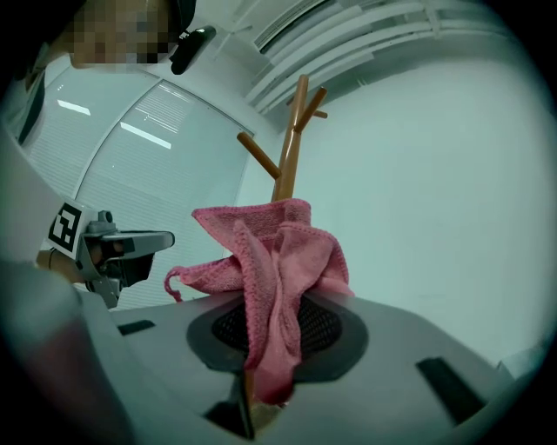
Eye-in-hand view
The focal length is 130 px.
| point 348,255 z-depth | 56.9 cm |
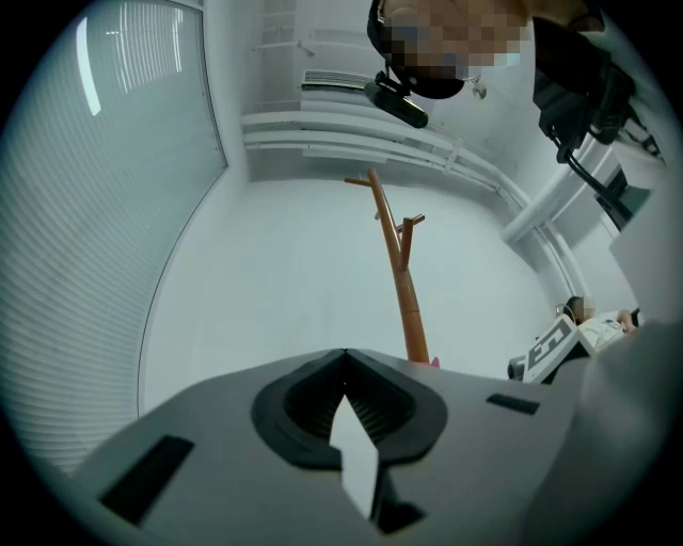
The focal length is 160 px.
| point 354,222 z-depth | 103.1 cm |
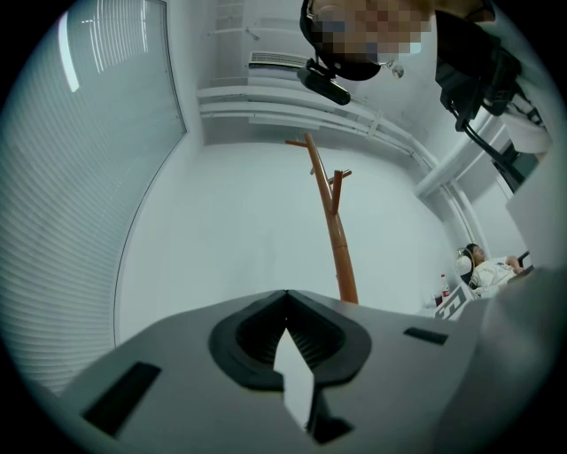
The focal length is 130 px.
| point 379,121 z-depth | 104.3 cm |
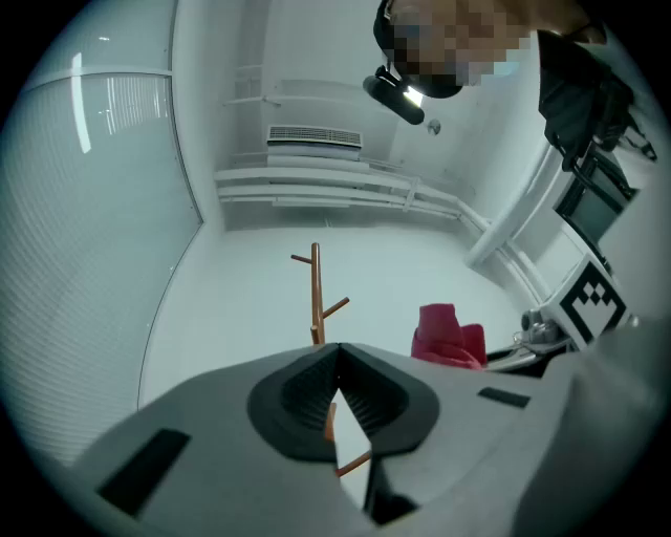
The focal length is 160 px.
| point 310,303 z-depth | 96.2 cm |
